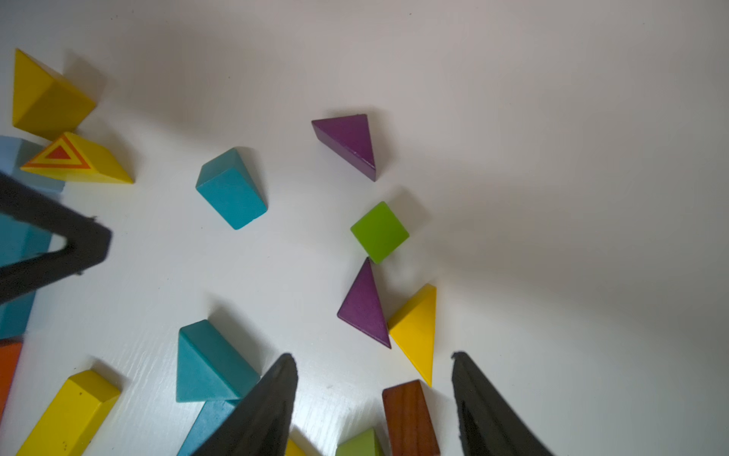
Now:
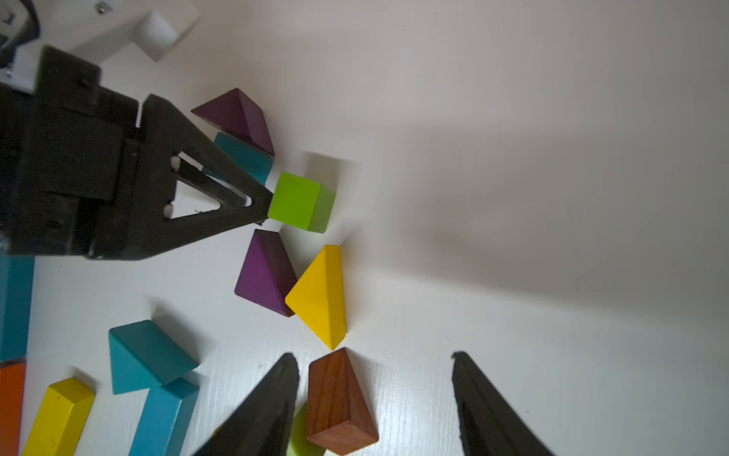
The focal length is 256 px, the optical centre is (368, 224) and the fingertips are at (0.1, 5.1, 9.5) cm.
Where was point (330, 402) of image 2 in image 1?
[415, 434]
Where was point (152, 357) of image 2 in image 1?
[224, 366]
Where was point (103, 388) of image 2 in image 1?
[132, 388]
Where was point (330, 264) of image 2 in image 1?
[431, 303]
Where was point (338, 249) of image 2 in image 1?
[435, 290]
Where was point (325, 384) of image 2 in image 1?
[405, 414]
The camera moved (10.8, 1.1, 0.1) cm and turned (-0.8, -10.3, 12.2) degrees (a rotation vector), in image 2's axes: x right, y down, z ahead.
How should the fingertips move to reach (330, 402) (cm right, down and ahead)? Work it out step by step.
Match in image 1: (415, 434)
Lens distortion: small
Corrected for the turn = (415, 434) rotated by (0.8, 10.3, -12.2) degrees = (510, 422)
Shift in x = 510 - 330 = 180 px
Pixels from centre = 510 - 368 = 142 px
Depth = (focal length · move right - pixels from centre · move ahead) / shift = (256 · 10.8 - 142 · 0.1) / 180 = (2764.8 - 14.2) / 180 = 2750.6 / 180 = 15.3 cm
Right of the camera ≈ -2.3 cm
Down from the camera ≈ 10.0 cm
Offset = (right, down, depth) - fingertips = (-2.3, 10.0, 15.3) - (0.1, 5.1, 9.5) = (-2.4, 4.9, 5.8) cm
Would closing now pinch that exact spot? no
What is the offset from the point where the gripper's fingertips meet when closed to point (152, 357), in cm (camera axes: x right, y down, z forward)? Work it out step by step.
Match in image 1: (224, 366)
Lens distortion: small
Corrected for the turn = (224, 366) rotated by (0.8, 10.3, -12.2) degrees = (309, 372)
Shift in x = 309 - 152 = 157 px
Pixels from centre = 309 - 368 = -59 px
Depth = (focal length · move right - pixels from centre · move ahead) / shift = (256 · 10.8 - (-59) · 0.1) / 157 = (2764.8 - (-5.9)) / 157 = 2770.7 / 157 = 17.6 cm
Right of the camera ≈ -14.9 cm
Down from the camera ≈ 8.6 cm
Offset = (right, down, depth) - fingertips = (-14.9, 8.6, 17.6) - (0.1, 5.1, 9.5) = (-15.0, 3.5, 8.1) cm
Would closing now pinch that exact spot? no
